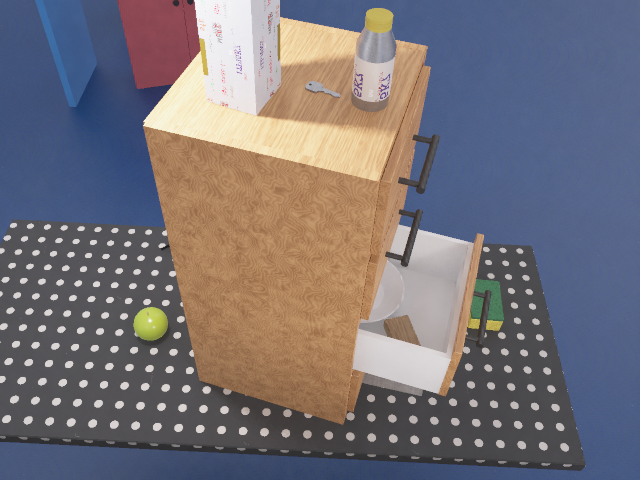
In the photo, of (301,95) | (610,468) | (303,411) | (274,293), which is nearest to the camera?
(301,95)

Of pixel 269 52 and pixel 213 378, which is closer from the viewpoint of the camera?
pixel 269 52

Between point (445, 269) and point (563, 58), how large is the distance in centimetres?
253.8

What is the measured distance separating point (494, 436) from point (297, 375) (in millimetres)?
379

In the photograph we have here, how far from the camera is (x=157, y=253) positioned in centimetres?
137.2

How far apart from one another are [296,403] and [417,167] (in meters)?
1.689

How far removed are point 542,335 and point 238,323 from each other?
64.7cm

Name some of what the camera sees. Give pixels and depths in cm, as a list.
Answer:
- bottle [374, 62]: 70.5 cm
- key [319, 88]: 77.9 cm

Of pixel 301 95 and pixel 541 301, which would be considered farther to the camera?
pixel 541 301

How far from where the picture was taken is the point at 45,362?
3.893 feet

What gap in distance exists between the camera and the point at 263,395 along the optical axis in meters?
1.136

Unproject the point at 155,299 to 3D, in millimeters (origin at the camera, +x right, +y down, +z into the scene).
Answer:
(-339, 122, 1291)

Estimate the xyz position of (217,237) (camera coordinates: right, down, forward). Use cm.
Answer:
(-13.6, -0.3, 83.5)

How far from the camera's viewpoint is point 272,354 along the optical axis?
1018 millimetres

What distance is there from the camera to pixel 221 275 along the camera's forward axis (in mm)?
897

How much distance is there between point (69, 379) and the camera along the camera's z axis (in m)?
1.165

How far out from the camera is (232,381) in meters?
1.133

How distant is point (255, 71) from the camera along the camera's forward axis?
0.700 m
